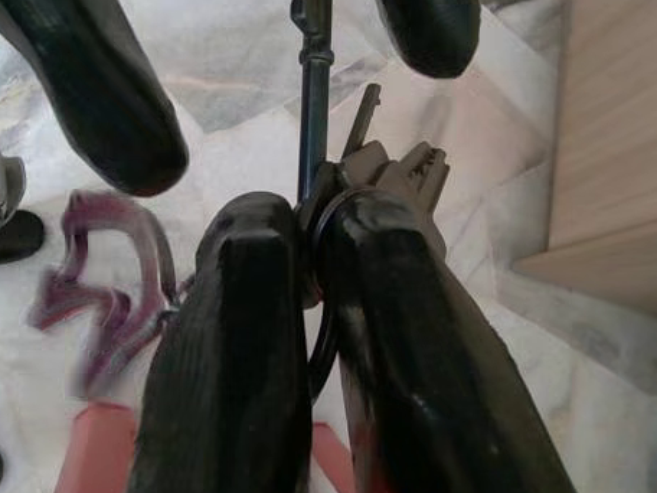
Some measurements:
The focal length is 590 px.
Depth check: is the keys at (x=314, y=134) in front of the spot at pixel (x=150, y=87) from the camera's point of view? no
